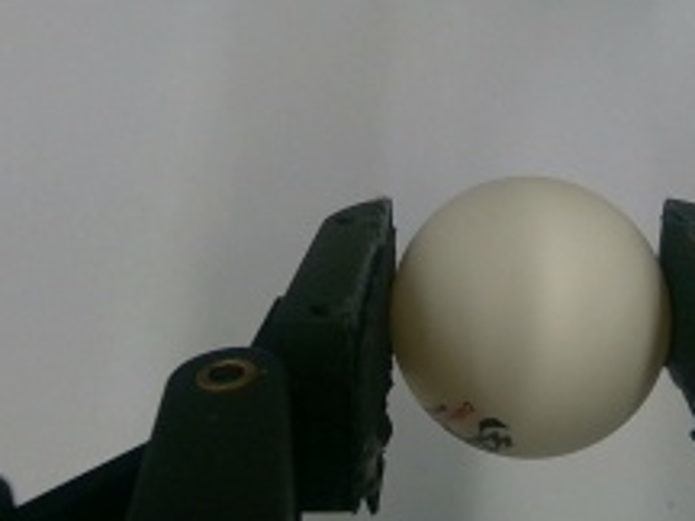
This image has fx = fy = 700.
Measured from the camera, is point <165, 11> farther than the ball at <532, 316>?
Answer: yes
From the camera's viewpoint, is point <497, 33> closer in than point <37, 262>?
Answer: yes
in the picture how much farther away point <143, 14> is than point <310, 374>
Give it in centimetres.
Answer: 23.3 cm
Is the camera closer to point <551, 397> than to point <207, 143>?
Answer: yes
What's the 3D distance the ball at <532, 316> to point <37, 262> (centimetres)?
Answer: 25.4 cm
